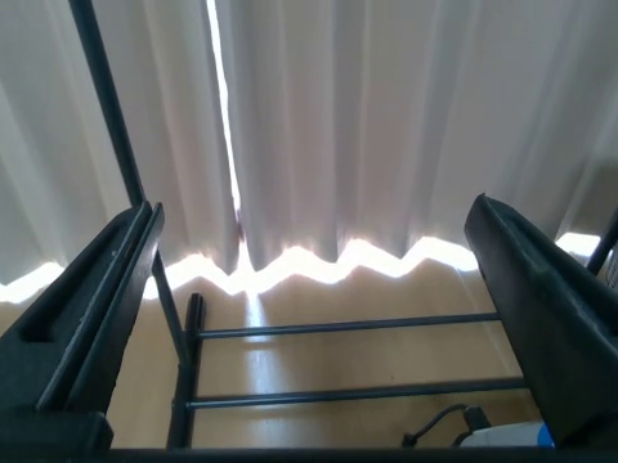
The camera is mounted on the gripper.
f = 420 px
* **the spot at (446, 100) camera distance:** 83.7 centimeters.
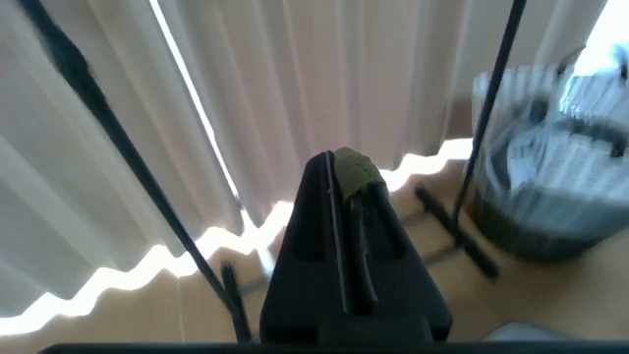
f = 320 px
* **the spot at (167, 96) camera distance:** 73.5 centimeters.
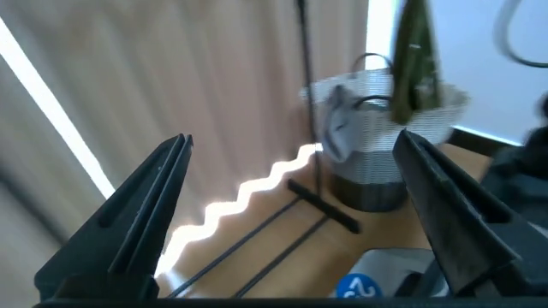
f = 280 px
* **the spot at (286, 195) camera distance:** 124.6 centimeters.
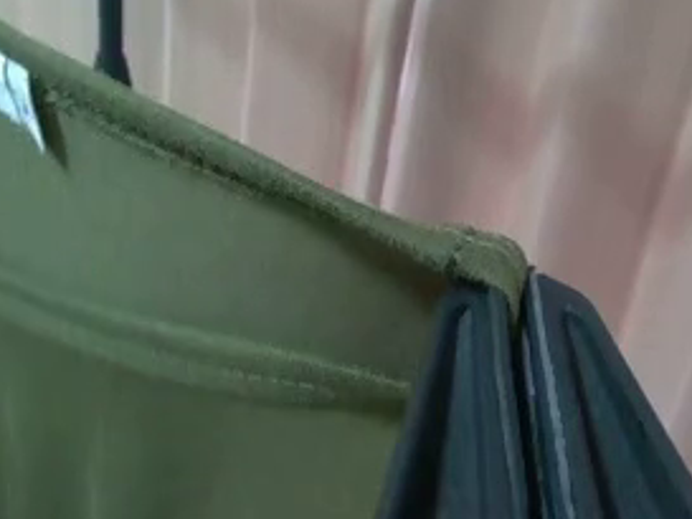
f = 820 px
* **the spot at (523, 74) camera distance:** 76.5 centimeters.
